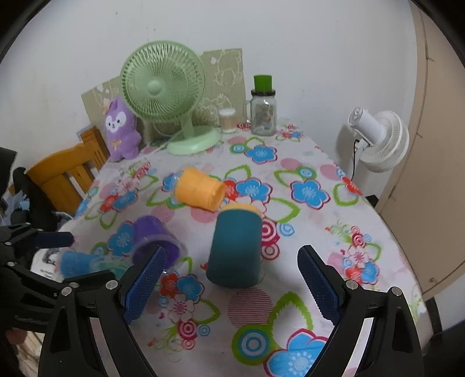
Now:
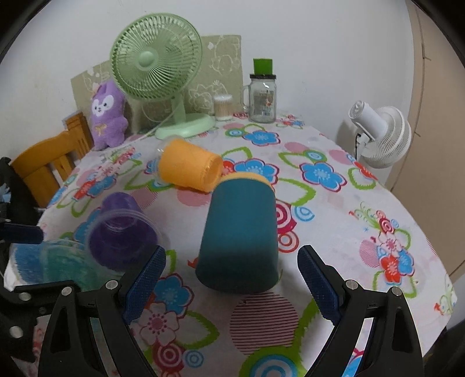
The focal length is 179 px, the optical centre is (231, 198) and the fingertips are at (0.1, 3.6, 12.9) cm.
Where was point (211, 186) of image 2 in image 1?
[217, 206]
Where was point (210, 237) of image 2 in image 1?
[215, 250]
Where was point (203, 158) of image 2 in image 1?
[210, 186]
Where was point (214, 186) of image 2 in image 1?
[219, 205]
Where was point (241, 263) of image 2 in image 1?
[233, 269]
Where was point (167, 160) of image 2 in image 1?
[181, 186]
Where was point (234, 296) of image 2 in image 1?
[231, 289]
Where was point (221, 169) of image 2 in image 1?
[225, 190]
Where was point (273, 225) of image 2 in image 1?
[257, 244]
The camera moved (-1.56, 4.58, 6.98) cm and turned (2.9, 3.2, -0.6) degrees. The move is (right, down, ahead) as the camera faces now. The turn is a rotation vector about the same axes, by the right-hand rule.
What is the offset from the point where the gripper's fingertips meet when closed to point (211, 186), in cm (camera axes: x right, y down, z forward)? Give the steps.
Match in image 1: (217, 206)
Lens distortion: small
Corrected for the turn = (217, 206) rotated by (-2.9, -3.2, 0.6) degrees = (207, 215)
Disparity in y = 215 - 186 = 29 px
Pixels from centre = 215 - 198 = 17 px
Depth = (focal length · move down - pixels from centre · move ahead) / disparity = (179 · 4.58 - 17 · 6.98) / 29 = (819.82 - 118.66) / 29 = 701.16 / 29 = 24.2 cm
Right of the camera = (x - centre x) · depth / focal length = (211 - 231) · 24.2 / 179 = -2.7 cm
Down from the camera = (y - centre y) · depth / focal length = (186 - 198) · 24.2 / 179 = -1.6 cm
Offset = (right, down, depth) - fingertips = (-2.7, -1.6, 24.2) - (0.1, 3.6, 12.9) = (-2.8, -5.2, 11.3) cm
Between the fingers? no
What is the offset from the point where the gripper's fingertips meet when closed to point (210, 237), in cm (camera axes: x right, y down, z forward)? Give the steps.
Match in image 1: (215, 250)
Lens distortion: too large to triangulate
Depth by eye ≈ 13.6 cm
Right of the camera = (x - centre x) · depth / focal length = (210 - 231) · 13.6 / 179 = -1.6 cm
Down from the camera = (y - centre y) · depth / focal length = (237 - 198) · 13.6 / 179 = 3.0 cm
Offset = (right, down, depth) - fingertips = (-1.6, 3.0, 13.6) - (0.1, 3.6, 12.9) = (-1.7, -0.6, 0.7) cm
Between the fingers? maybe
